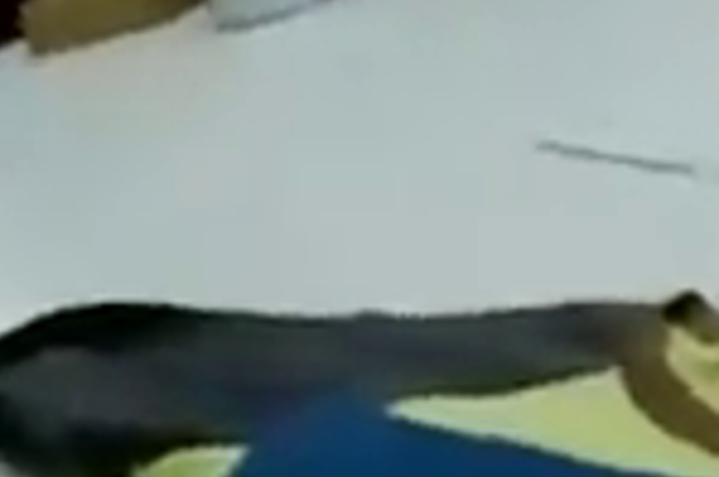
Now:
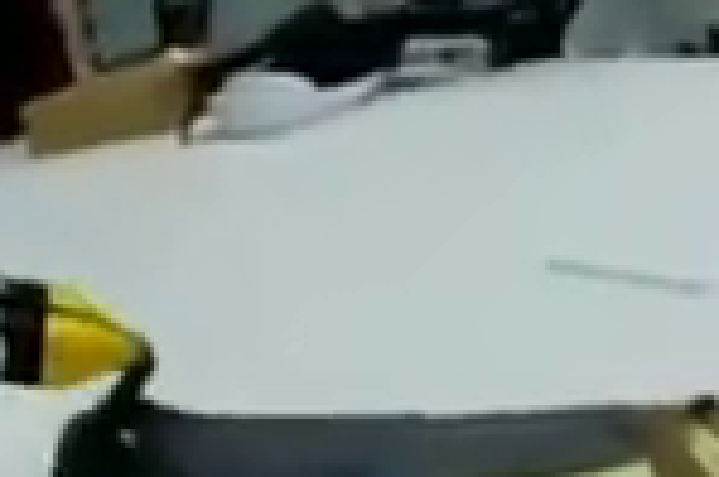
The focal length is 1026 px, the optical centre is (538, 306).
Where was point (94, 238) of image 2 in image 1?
[82, 140]
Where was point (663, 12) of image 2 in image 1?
out of view
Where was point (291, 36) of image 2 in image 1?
out of view
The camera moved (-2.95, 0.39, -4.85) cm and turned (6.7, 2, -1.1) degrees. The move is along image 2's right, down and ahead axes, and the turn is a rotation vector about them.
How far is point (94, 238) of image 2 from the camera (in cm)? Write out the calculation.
Same point in image 1: (82, 140)
Lens distortion: too large to triangulate
Estimated depth ≈ 95.4 cm
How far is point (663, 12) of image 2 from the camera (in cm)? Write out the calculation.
Same point in image 1: out of view, so can't triangulate
Estimated depth ≈ 299.7 cm
